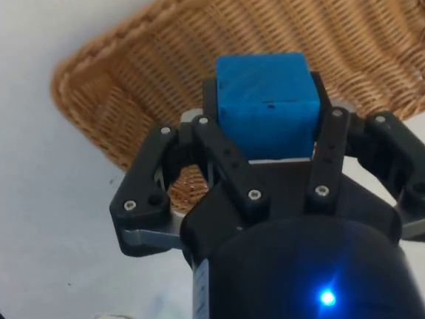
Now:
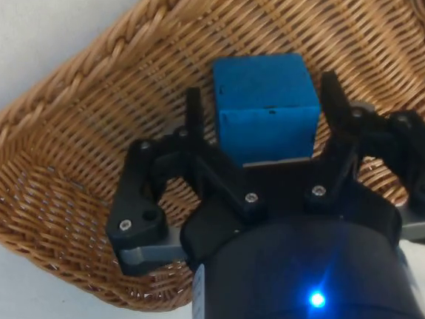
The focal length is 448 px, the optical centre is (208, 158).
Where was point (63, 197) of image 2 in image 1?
[132, 113]
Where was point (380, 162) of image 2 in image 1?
[377, 97]
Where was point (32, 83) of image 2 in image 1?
[121, 18]
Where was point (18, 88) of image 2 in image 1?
[110, 22]
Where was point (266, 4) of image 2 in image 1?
out of view
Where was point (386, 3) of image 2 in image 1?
out of view
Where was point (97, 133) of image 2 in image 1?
[164, 62]
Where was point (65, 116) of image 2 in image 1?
[143, 46]
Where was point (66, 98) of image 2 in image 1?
[162, 18]
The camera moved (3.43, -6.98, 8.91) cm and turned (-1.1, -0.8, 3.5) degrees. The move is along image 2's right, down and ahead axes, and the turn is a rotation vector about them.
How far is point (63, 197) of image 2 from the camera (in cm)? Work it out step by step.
Match in image 1: (132, 113)
Lens distortion: small
Without the rotation = (132, 113) rotated by (1.1, 0.8, -3.5) degrees = (135, 109)
Shift in y = 109 − 197 = -88 px
Pixels from centre = 109 − 158 = -49 px
Depth = (focal length × move down − pixels from centre × move ahead) / shift = (448 × (-6.98) − (-49) × 8.91) / (-88) = (-3127.04 − (-436.59)) / (-88) = -2690.45 / (-88) = 30.6 cm
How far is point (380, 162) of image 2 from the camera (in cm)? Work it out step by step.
Match in image 1: (377, 97)
Lens distortion: small
Without the rotation = (377, 97) rotated by (1.1, 0.8, -3.5) degrees = (380, 77)
Shift in y = 77 − 162 = -85 px
Pixels from centre = 77 − 158 = -81 px
Depth = (focal length × move down − pixels from centre × move ahead) / shift = (448 × (-6.98) − (-81) × 8.91) / (-85) = (-3127.04 − (-721.71)) / (-85) = -2405.33 / (-85) = 28.3 cm
